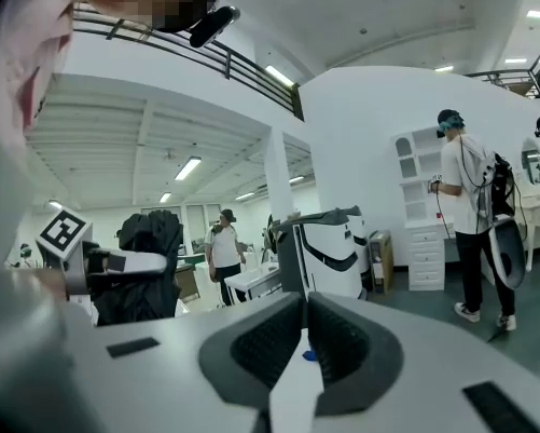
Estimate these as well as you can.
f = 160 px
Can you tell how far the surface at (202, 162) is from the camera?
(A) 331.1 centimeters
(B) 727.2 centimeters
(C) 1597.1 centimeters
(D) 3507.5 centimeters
(A) 331.1 centimeters
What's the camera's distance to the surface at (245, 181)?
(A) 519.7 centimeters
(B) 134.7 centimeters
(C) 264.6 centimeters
(A) 519.7 centimeters
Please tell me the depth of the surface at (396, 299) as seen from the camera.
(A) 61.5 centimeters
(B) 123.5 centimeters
(B) 123.5 centimeters
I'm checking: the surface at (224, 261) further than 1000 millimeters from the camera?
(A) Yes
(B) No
(A) Yes
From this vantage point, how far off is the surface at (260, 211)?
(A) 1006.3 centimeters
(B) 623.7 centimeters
(B) 623.7 centimeters
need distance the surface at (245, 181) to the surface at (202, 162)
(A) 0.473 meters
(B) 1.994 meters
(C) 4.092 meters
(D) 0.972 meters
(B) 1.994 meters
